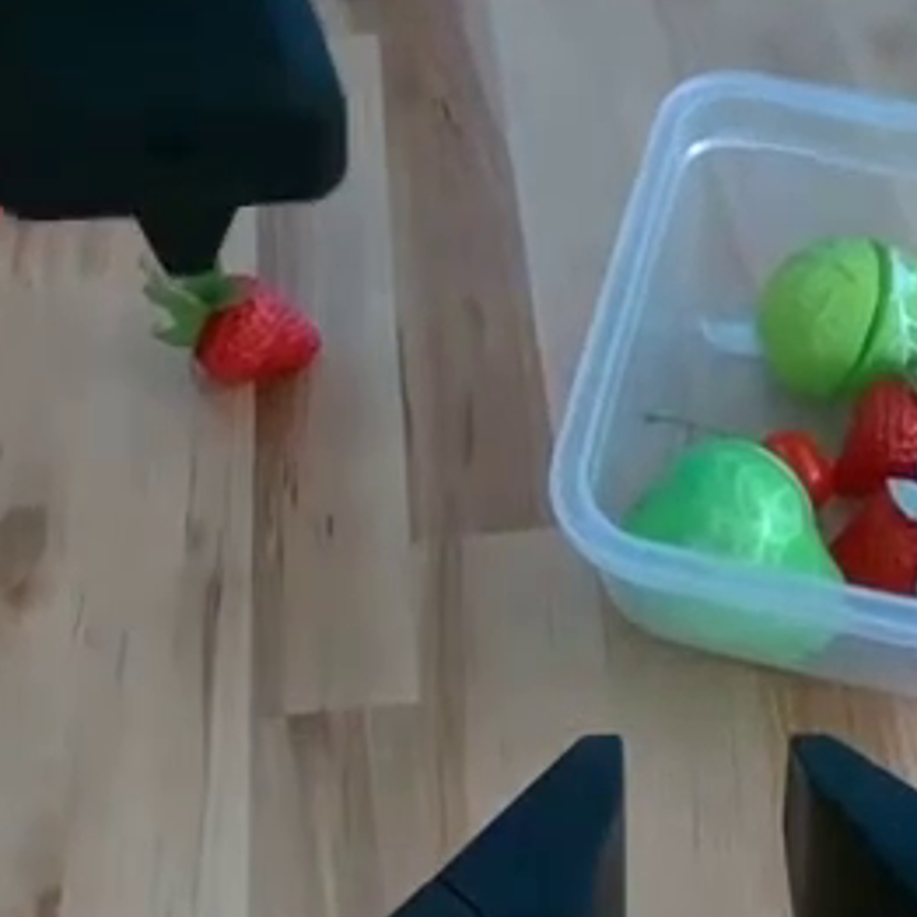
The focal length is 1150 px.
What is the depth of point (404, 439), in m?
0.330
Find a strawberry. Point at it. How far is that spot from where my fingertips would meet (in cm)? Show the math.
Where the fingertips would meet: at (715, 786), depth ≈ 10.9 cm
Strawberry: at (229, 320), depth ≈ 33.1 cm
Forward = object depth - fingertip depth = 33.1 - 10.9 = 22.2 cm
Right of the fingertips ≈ -12.0 cm
Down from the fingertips ≈ -9.7 cm
Straight-line distance = sqrt(forward^2 + right^2 + down^2) = sqrt(22.2^2 + (-12.0)^2 + (-9.7)^2) = 27.0 cm
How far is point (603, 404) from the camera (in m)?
0.274
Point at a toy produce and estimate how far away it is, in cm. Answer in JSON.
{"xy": [852, 292], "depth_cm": 31.6}
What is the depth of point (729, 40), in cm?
42.7
